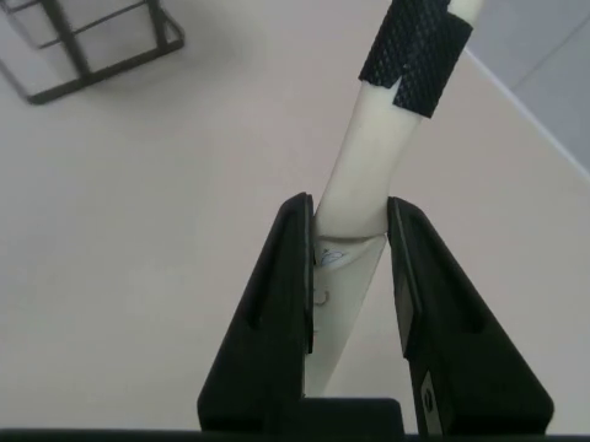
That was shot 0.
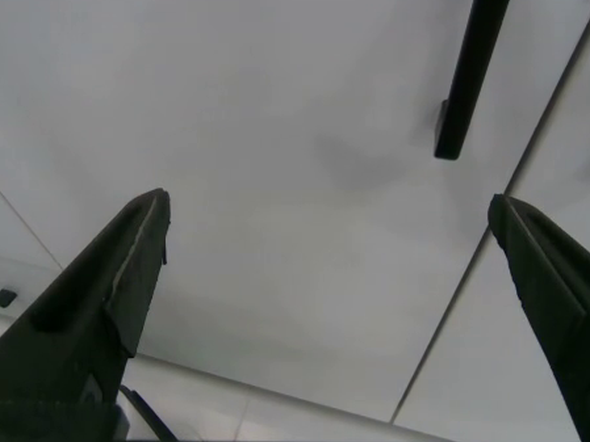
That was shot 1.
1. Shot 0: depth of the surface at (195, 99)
around 16.0 inches
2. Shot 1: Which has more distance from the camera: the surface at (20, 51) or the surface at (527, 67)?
the surface at (20, 51)
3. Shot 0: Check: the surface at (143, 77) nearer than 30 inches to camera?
yep
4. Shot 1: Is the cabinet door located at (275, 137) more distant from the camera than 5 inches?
yep
